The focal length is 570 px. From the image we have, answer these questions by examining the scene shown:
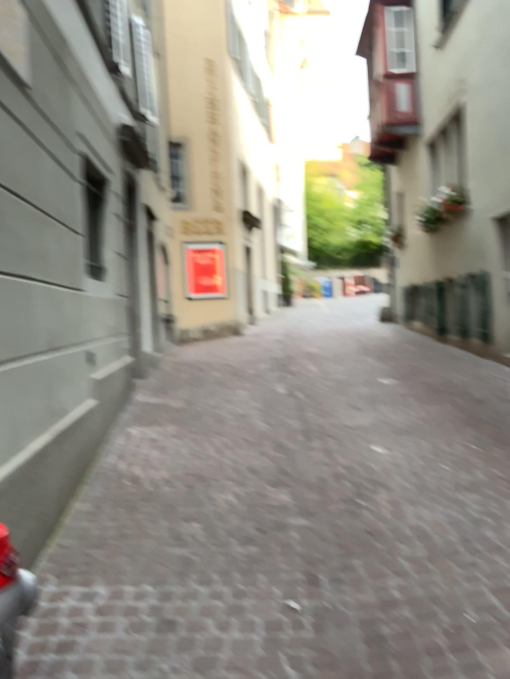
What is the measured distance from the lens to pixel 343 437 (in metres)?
4.77

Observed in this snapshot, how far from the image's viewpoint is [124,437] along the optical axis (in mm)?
4867

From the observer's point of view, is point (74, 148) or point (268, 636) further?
point (74, 148)

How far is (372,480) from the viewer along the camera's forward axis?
3.81 metres

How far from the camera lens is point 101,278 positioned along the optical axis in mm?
4887

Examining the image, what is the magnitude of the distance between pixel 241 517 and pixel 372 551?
2.63 feet

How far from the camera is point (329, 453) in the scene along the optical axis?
4.39m

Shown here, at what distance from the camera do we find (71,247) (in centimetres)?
393

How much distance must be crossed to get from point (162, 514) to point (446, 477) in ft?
6.04

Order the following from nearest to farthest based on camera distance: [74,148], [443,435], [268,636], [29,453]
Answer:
[268,636]
[29,453]
[74,148]
[443,435]

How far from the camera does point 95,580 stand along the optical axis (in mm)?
2625

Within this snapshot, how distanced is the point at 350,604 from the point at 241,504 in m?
1.19

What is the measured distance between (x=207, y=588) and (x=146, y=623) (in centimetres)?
34

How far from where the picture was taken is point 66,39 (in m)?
4.07

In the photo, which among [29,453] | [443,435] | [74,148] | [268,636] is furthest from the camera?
[443,435]

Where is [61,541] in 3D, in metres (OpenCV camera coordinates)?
(-1.03, 1.08, 3.03)

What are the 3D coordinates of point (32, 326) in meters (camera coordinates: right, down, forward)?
(-1.16, -0.06, 2.97)

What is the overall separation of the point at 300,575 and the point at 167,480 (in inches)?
59.1

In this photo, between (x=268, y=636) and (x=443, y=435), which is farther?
(x=443, y=435)

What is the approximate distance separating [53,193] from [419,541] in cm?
288

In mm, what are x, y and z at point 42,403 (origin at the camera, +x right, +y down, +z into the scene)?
(-1134, 349, 3045)

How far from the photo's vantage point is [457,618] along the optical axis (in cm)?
226
